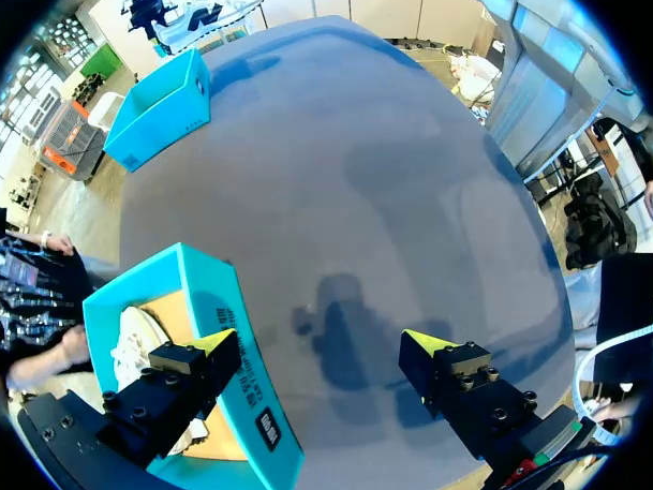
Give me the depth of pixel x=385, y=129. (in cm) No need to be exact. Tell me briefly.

About 42 centimeters.

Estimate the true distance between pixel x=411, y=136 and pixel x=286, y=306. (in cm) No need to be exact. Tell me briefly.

About 40 centimeters apart.

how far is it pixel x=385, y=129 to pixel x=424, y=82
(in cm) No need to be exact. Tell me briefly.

About 26 centimeters apart.

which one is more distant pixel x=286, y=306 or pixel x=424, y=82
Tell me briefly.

The more distant is pixel x=424, y=82.

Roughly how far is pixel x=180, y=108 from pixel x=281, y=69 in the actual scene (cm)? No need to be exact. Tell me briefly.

Roughly 32 centimeters.

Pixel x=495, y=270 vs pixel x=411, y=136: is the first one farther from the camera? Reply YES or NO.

NO

